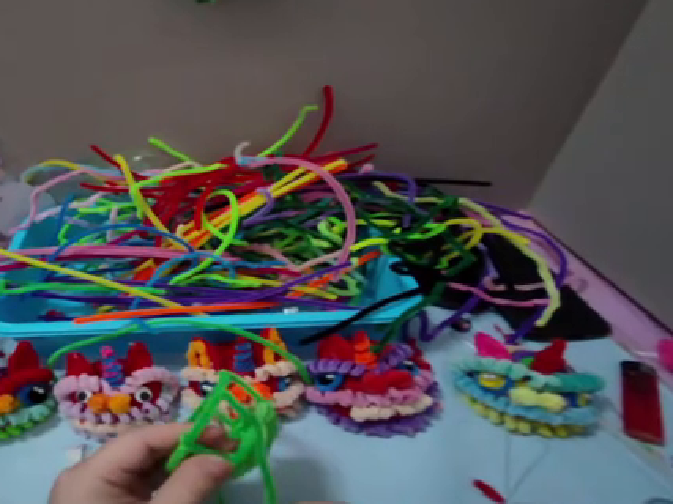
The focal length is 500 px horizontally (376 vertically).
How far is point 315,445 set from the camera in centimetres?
36.2

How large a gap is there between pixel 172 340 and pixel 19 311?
0.477ft

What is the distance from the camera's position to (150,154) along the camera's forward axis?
481mm

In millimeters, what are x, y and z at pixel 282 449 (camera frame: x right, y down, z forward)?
(-39, 187, 353)

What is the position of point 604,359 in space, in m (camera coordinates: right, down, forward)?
(0.202, 0.116, 0.484)

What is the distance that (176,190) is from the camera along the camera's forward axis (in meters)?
0.44

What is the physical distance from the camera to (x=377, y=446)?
0.37 meters

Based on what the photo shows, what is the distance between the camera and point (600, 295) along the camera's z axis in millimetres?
563

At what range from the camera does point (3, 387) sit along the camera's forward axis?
1.008ft

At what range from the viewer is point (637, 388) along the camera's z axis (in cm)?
46.1

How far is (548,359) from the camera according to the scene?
0.41 m

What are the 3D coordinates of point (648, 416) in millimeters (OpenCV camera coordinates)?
(210, 158, 439)

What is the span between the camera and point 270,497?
235 millimetres
